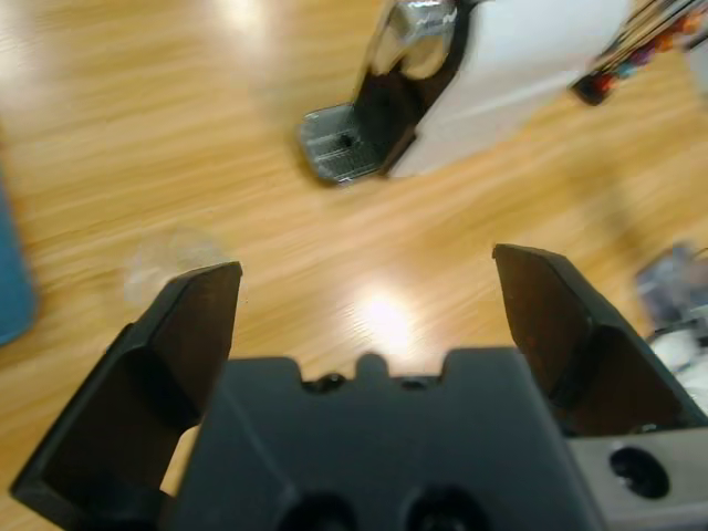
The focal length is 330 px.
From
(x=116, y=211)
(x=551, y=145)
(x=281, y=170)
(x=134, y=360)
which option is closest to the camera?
(x=134, y=360)

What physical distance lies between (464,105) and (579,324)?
0.272 m

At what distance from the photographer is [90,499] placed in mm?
57

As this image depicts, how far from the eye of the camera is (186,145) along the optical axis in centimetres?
34.2

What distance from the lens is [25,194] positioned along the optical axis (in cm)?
29.0

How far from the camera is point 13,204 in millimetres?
286

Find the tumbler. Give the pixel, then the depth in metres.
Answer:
(167, 260), 0.321 metres

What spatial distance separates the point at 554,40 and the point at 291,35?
29.8cm

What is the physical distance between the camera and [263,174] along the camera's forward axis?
1.195 ft

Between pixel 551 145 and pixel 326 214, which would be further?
pixel 551 145

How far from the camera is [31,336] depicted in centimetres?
27.7

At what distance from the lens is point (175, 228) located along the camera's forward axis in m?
0.327

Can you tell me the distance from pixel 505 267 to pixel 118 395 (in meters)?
0.114

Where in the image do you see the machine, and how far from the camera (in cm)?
[520, 66], 26.5 cm

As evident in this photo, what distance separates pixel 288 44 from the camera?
1.295ft

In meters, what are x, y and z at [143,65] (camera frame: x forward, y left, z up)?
(0.338, 0.228, 0.231)

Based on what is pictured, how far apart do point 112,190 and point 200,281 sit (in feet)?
1.001

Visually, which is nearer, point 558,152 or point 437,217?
point 437,217

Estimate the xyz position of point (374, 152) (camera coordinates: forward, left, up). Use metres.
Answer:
(0.380, -0.015, 0.156)
